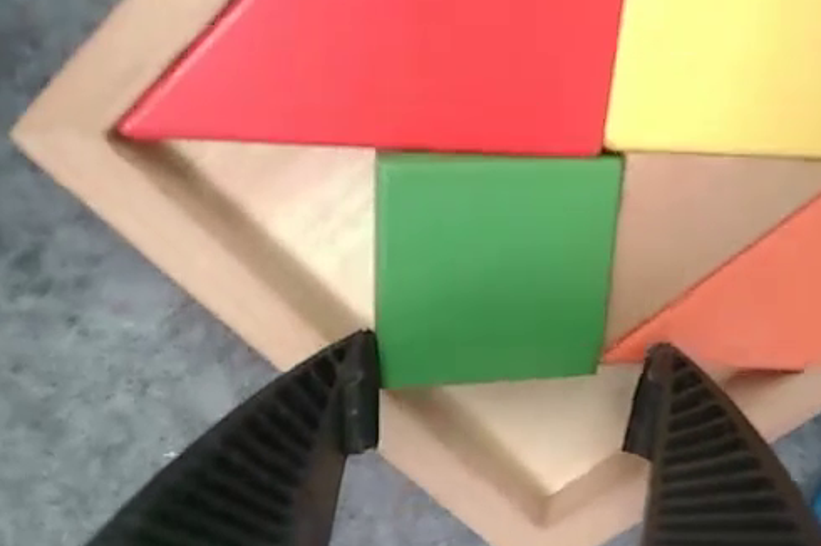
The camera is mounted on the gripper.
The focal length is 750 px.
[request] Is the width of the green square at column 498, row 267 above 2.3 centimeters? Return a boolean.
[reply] True
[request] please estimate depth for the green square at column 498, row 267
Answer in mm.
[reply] 118 millimeters
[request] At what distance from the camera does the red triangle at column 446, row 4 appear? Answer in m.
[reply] 0.103 meters
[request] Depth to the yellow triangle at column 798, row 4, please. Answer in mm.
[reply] 104 millimeters
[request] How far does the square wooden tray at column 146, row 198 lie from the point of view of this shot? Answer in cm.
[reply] 11.6 centimeters
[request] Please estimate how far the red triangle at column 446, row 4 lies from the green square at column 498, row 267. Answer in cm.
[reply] 4.0 centimeters
